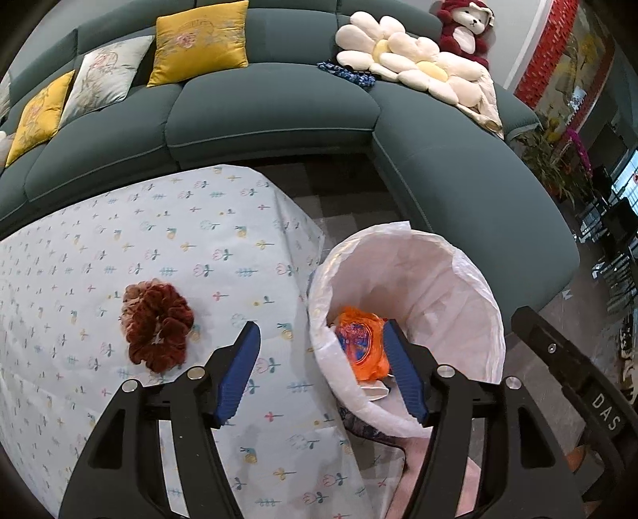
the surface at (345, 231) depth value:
90.1 cm
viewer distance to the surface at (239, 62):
69.1 cm
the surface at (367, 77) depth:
80.6 cm
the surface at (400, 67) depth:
83.9 cm
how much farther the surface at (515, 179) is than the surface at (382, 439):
33.0 cm
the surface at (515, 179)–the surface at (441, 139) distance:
30.5 cm
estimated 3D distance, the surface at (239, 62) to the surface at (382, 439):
117.6 cm
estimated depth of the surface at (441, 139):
61.4 cm
